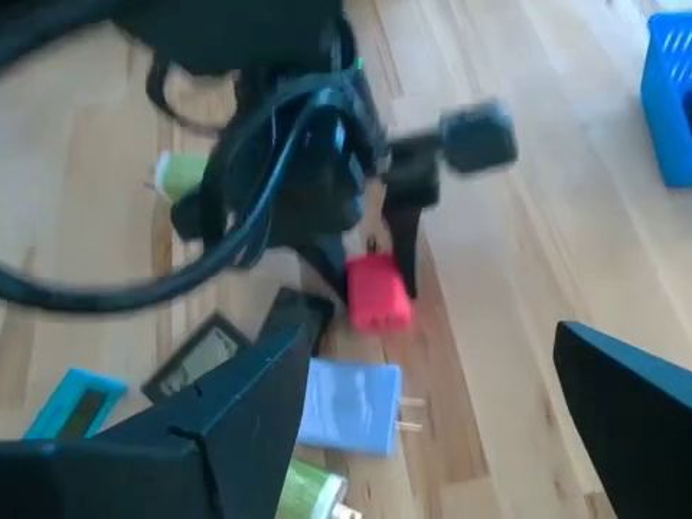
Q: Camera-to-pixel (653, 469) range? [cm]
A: 6.8
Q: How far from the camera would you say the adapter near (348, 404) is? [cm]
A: 25.0
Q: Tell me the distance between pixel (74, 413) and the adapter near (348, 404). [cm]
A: 15.5
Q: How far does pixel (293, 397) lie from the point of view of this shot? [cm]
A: 9.3
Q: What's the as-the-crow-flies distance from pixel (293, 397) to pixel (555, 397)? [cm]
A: 21.4
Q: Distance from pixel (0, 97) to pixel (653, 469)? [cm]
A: 54.4
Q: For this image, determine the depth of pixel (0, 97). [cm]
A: 44.5
